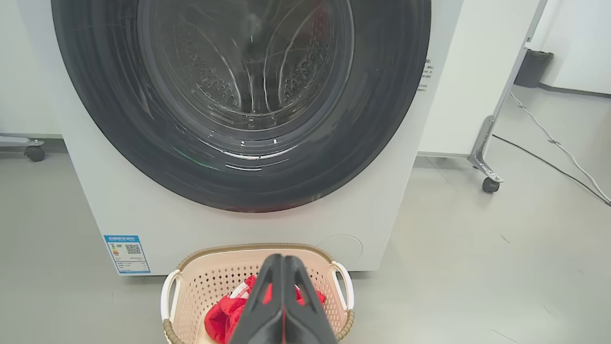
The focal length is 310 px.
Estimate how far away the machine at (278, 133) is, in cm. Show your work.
Real size ≈ 56.8 cm
Edge pixels: (62, 133), (421, 133)
Size in the image = 421 − 62 = 359 px
Distance from the camera = focal length × real size ÷ size in the image = 310 × 56.8 ÷ 359 = 49.0 cm
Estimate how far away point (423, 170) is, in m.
1.230
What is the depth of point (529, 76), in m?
2.695
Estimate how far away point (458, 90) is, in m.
1.051
